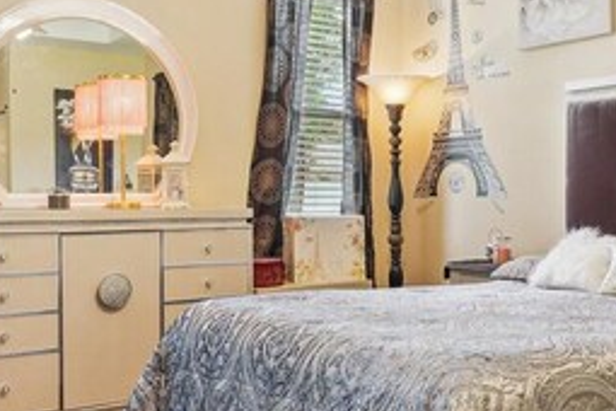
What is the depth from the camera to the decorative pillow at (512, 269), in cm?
376.4
